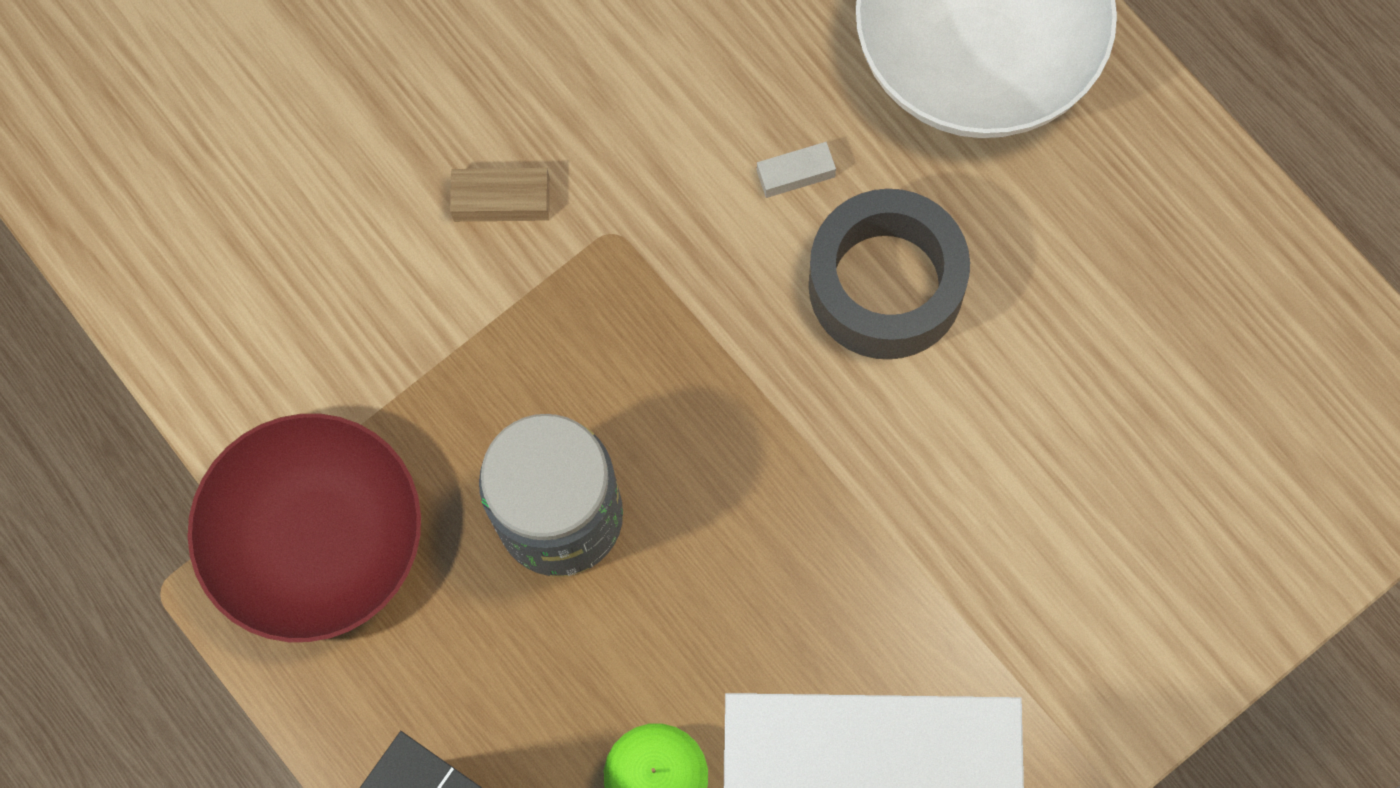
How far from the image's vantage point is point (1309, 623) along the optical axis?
1459 millimetres

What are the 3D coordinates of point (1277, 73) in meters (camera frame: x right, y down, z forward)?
(0.698, -0.387, 2.565)

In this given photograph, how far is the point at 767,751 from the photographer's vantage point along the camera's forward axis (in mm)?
1228

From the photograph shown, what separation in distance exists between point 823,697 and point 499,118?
558 millimetres

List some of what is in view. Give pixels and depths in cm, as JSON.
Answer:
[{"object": "jar", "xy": [551, 494], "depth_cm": 137.1}, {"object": "bowl", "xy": [304, 527], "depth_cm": 149.1}]

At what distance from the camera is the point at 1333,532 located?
1477 millimetres

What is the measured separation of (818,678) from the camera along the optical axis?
1457 millimetres

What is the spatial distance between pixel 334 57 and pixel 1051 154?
1.771 ft

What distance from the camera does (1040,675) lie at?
145.4 cm

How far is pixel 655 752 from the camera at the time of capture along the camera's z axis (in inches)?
54.48

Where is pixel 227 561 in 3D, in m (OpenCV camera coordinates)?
(-0.328, 0.116, 1.473)

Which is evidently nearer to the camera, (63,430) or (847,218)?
(847,218)

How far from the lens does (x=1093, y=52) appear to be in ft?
5.04

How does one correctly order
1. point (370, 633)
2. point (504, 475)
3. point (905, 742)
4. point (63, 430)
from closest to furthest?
point (905, 742), point (504, 475), point (370, 633), point (63, 430)

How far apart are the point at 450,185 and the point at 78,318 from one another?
28.7cm

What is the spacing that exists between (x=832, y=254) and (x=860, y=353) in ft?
0.25

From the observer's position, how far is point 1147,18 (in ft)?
8.49

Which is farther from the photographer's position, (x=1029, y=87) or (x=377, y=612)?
(x=1029, y=87)
